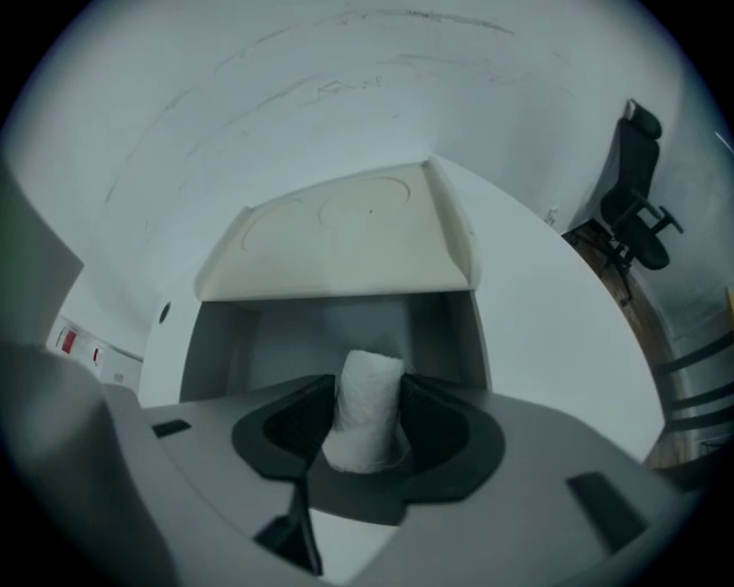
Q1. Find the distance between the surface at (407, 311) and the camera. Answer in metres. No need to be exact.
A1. I'd estimate 0.14 m.

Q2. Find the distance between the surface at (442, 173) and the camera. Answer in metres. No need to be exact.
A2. I'd estimate 0.12 m.

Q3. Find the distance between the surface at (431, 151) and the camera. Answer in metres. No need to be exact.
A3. I'd estimate 0.30 m.

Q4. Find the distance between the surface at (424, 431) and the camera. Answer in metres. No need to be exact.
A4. I'd estimate 0.07 m.

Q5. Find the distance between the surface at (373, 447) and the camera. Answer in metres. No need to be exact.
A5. I'd estimate 0.08 m.

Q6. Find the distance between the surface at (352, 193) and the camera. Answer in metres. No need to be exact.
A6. I'd estimate 0.15 m.

